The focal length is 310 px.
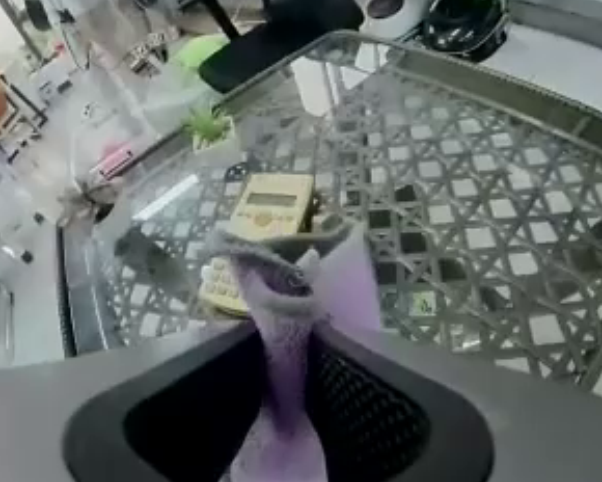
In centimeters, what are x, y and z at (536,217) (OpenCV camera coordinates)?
(21.9, -1.3, 25.5)

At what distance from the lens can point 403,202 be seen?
308 millimetres

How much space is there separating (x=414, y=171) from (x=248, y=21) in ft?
7.97

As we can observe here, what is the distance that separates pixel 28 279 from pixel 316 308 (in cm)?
193.9

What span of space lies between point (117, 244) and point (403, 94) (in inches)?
17.22

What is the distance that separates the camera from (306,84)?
0.46 meters

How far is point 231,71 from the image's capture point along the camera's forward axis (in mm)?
965

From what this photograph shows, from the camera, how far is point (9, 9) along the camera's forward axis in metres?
2.20

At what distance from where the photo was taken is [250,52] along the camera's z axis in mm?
1005

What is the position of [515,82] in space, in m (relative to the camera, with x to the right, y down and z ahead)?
(0.282, -0.190, 0.323)

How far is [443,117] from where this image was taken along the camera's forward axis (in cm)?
34.9

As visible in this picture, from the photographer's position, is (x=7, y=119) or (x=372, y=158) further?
(x=7, y=119)

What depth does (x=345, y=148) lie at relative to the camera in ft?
1.21

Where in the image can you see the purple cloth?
(291, 269)

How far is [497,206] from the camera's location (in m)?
0.27

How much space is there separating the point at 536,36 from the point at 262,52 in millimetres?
1240

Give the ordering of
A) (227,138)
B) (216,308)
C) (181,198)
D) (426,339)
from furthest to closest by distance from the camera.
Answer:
(181,198) > (227,138) > (216,308) > (426,339)

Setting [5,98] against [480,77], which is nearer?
[480,77]
